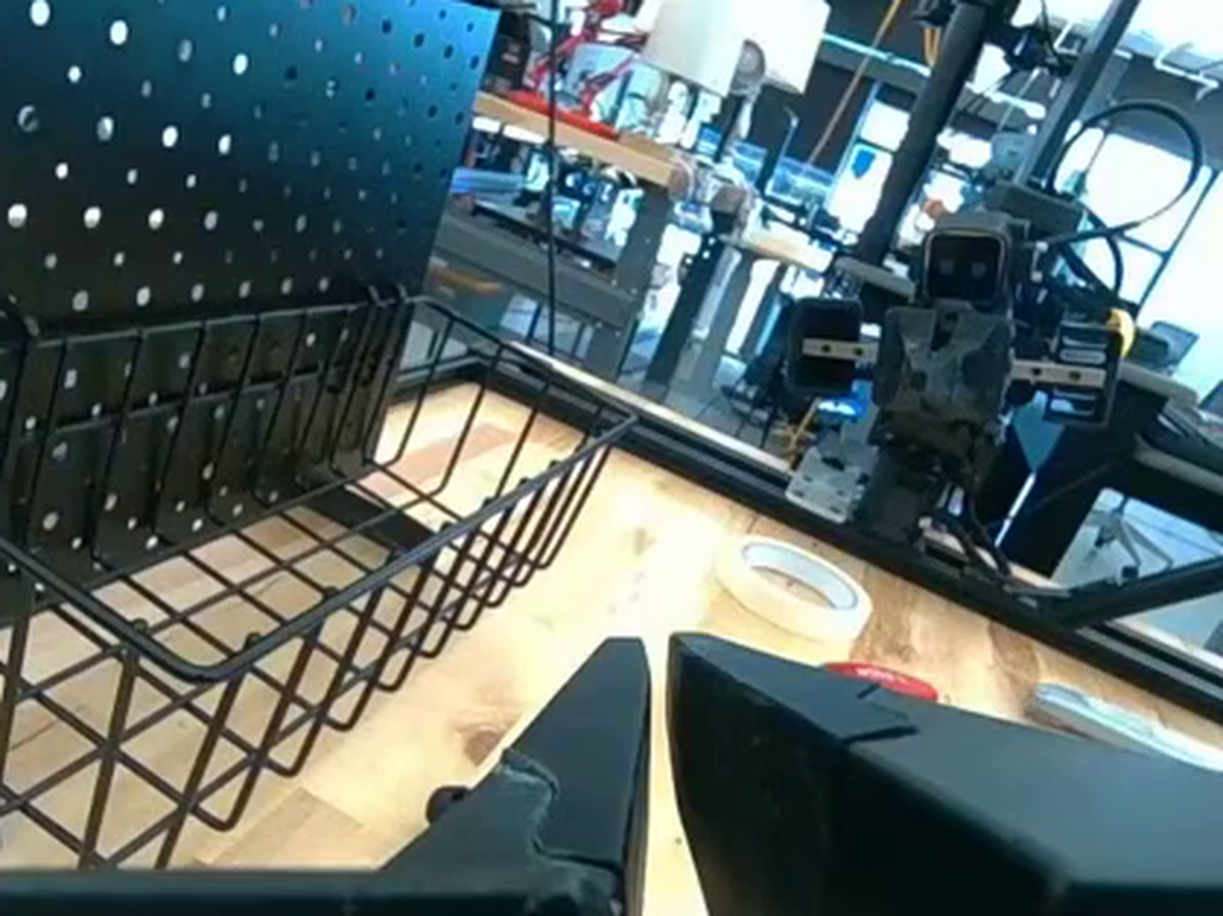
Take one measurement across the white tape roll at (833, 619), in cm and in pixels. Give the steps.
Real size ≈ 9.3 cm
Edge pixels: (725, 555), (861, 623)
Apparent size = √((861 - 725)² + (623 - 555)²) = 152 px
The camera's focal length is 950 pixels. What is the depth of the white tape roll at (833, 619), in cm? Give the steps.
Depth = focal length × real size / apparent size = 950 × 9.3 / 152 = 58.1 cm
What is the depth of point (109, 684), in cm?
32.3
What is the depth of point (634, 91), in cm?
220.0
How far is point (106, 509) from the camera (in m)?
0.34
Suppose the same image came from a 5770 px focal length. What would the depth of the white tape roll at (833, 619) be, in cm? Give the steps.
Depth = focal length × real size / apparent size = 5770 × 9.3 / 152 = 353.0 cm
